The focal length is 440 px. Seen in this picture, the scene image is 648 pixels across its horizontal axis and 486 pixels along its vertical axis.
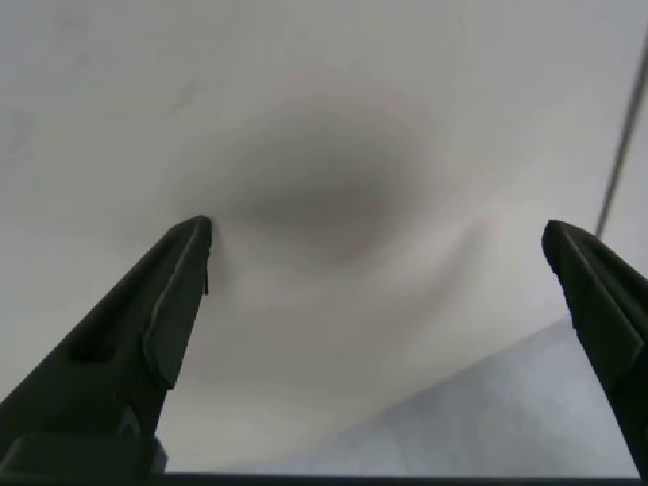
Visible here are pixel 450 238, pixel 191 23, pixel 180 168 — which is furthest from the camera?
pixel 450 238

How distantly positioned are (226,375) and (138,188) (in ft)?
0.66

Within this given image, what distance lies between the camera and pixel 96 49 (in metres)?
0.11

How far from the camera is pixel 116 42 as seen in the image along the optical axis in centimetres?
10.6

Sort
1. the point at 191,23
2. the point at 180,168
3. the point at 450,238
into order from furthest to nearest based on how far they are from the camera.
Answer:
the point at 450,238 > the point at 180,168 > the point at 191,23

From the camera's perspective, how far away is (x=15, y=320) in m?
0.19

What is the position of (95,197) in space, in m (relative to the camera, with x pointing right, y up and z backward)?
(-0.075, 0.015, -0.149)

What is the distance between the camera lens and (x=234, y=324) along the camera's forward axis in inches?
9.98

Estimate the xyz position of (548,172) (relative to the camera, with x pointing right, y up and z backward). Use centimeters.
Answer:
(11.1, 3.5, -21.2)

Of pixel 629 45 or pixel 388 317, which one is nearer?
pixel 629 45

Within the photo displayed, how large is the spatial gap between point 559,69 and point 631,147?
0.09 m

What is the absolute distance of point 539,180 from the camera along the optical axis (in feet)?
0.71

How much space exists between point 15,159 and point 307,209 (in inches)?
3.87

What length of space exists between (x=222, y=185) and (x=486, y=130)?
105mm

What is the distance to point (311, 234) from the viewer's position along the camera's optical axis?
20.0cm

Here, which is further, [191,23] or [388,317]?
[388,317]

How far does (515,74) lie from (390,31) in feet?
0.18

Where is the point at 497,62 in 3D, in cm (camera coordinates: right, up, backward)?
(5.8, 6.0, -14.5)

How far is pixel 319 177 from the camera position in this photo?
17.0cm

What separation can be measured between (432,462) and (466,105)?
584 mm

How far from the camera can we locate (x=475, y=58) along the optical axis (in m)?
0.14

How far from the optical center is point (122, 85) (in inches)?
4.60
